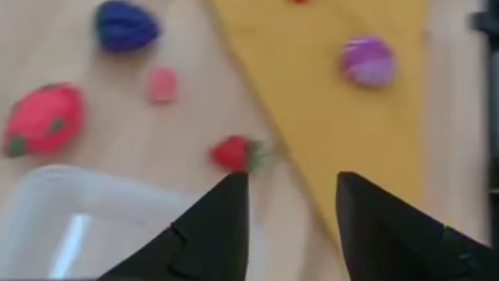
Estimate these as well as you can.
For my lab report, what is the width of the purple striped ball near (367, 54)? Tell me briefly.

Just about 5.1 cm.

